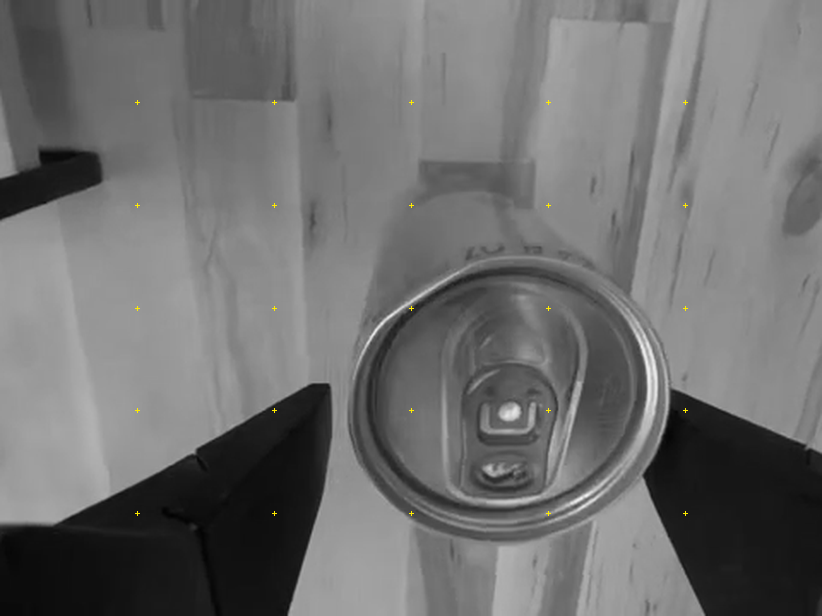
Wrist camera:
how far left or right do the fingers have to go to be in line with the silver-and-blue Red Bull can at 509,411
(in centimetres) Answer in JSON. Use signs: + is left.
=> {"left_cm": -0.2}
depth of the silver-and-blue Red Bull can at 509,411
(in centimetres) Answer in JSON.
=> {"value_cm": 8.9}
